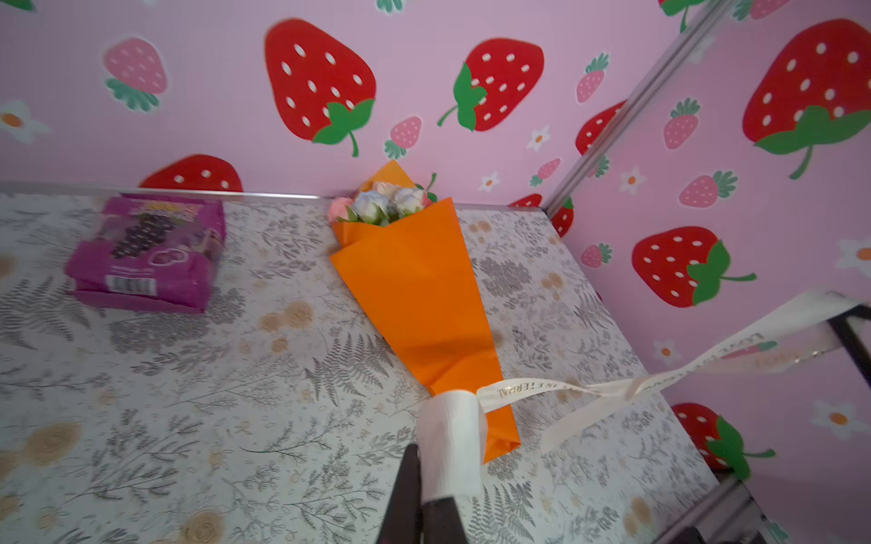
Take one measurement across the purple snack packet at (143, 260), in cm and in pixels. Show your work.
Actual size ≈ 16.4 cm
Opposite edges: (139, 310), (150, 195)
Size in pixels = sqrt((150 - 139)^2 + (310 - 195)^2) = 116 px
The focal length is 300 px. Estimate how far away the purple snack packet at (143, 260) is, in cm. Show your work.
Depth = focal length * actual size / size in pixels = 300 * 16.4 / 116 = 42.4 cm
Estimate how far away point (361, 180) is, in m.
0.666
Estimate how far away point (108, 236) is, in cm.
38.7
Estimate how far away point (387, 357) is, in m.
0.502
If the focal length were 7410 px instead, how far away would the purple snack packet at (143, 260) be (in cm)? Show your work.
Depth = focal length * actual size / size in pixels = 7410 * 16.4 / 116 = 1047.6 cm
